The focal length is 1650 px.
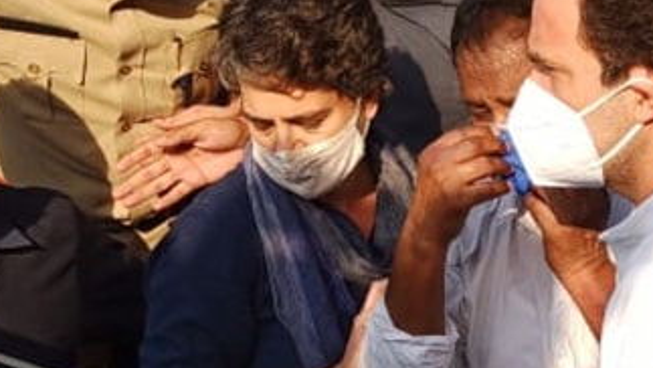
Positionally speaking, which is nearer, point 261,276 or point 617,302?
point 617,302

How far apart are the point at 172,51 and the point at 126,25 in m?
0.12

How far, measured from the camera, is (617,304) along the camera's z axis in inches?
78.7

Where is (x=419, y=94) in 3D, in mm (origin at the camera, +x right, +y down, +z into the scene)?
(207, -200, 3660)

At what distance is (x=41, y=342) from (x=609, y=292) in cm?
105

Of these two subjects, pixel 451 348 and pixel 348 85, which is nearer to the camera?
pixel 451 348

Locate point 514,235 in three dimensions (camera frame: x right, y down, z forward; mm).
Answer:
(293, 80, 2553)

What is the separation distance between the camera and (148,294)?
9.00 ft

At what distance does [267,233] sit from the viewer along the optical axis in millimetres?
2748

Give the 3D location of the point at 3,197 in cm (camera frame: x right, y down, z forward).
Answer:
(-59, 2, 305)

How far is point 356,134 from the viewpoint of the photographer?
2.89 meters

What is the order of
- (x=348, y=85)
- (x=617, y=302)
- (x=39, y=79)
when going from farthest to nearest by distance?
(x=39, y=79), (x=348, y=85), (x=617, y=302)

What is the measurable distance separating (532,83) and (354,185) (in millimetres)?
724

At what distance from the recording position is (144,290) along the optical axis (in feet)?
9.80

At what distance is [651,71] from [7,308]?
53.5 inches

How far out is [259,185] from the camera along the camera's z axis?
280 cm

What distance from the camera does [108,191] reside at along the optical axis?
11.6 ft

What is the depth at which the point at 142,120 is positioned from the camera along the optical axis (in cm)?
352

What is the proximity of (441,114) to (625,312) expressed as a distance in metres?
1.73

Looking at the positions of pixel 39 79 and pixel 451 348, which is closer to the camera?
pixel 451 348

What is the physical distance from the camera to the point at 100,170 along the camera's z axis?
11.6 ft

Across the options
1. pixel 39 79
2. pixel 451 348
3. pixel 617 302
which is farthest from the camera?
pixel 39 79

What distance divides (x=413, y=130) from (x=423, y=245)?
1.27m
